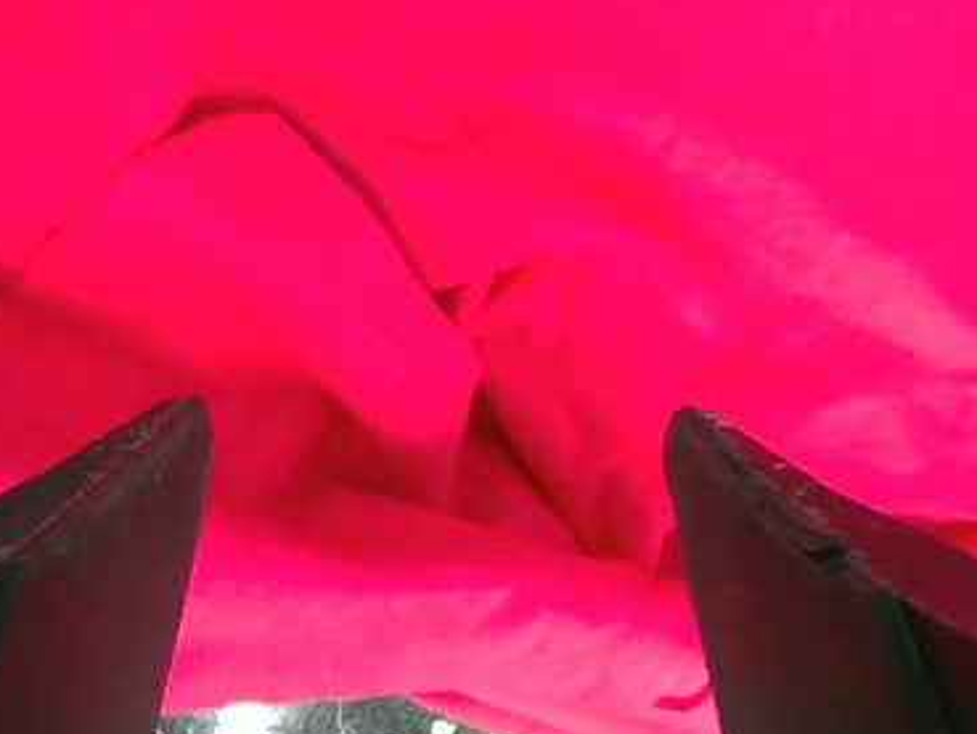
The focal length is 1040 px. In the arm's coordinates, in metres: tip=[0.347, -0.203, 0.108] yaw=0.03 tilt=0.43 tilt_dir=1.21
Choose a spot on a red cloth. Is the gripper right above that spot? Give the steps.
Red cloth: pixel (456, 99)
Going straight down, the gripper lands at: (384, 243)
Offset right in the picture: about 0.017 m
Offset up in the picture: about 0.026 m
Picture right, in the arm's axes = (cos(yaw), sin(yaw)) = (cos(0.03), sin(0.03)) = (1.000, 0.030)
Picture up, in the arm's axes = (-sin(yaw), cos(yaw)) = (-0.030, 1.000)
Move = offset right * picture right + offset up * picture up = 0.017 * (1.000, 0.030) + 0.026 * (-0.030, 1.000) = (0.016, 0.027) m
Target = tip + move = (0.347, -0.203) + (0.016, 0.027) = (0.363, -0.176) m
Length of the move = sqrt(0.016^2 + 0.027^2) = 0.031 m
Lined up (within 0.02 m)? 0.031 >= 0.02, so no
